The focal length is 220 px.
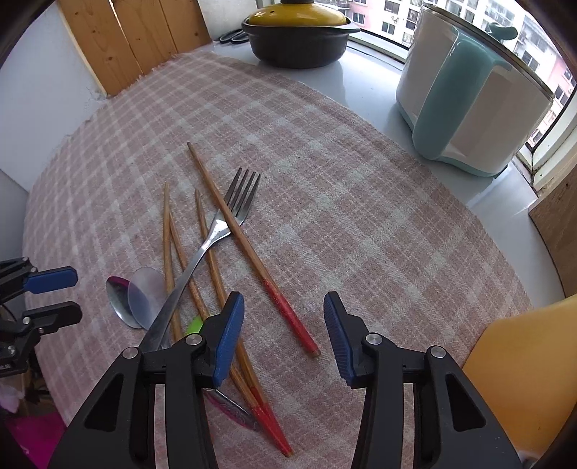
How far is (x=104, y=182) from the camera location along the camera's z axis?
0.20 m

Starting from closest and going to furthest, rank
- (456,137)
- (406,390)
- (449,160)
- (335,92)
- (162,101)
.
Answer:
(406,390), (456,137), (449,160), (335,92), (162,101)

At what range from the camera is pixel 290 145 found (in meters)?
0.19

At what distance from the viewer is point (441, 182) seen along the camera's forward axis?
17.2 cm

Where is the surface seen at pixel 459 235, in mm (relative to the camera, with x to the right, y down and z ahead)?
(157, -5, 153)

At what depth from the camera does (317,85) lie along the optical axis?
0.23 m

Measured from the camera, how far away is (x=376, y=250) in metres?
0.15

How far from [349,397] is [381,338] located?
82mm

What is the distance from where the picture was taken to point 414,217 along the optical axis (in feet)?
0.53

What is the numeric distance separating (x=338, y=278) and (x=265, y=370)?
80 millimetres

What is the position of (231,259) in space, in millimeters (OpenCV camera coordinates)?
(-38, 14, 159)

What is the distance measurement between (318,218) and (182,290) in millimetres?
115

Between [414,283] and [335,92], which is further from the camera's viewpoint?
[335,92]

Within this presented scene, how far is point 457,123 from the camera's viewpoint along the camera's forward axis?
0.350 ft

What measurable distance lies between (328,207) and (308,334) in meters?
0.09

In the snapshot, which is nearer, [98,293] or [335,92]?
[98,293]

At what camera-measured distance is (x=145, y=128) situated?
227 millimetres

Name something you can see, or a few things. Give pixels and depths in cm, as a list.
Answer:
- translucent spoon (145, 295): 15.0 cm
